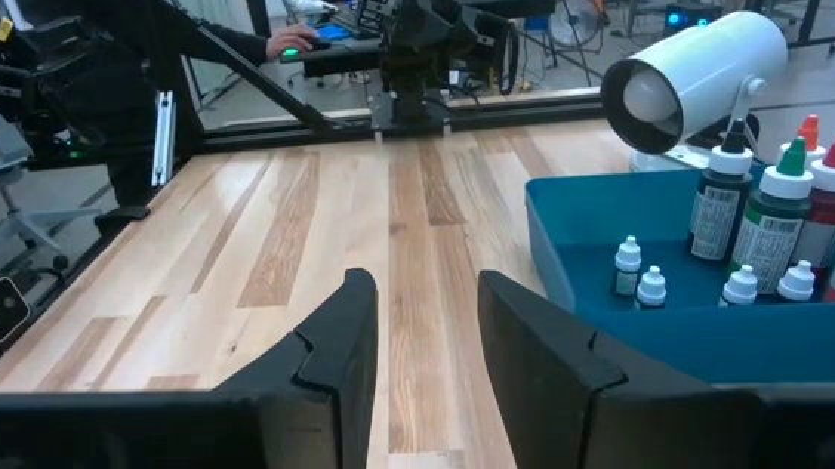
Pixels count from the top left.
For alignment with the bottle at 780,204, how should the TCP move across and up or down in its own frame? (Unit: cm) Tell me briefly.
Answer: Shift 26.6cm right and 6.0cm down.
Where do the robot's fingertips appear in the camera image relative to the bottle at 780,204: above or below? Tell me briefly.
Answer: In the camera image, the robot's fingertips are below the bottle at 780,204.
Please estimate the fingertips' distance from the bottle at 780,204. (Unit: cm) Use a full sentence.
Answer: Distance from the claw tips to the bottle at 780,204 is estimated at 34.5cm.
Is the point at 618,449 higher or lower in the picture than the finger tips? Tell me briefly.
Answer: In the picture, the point at 618,449 appears lower than the finger tips.
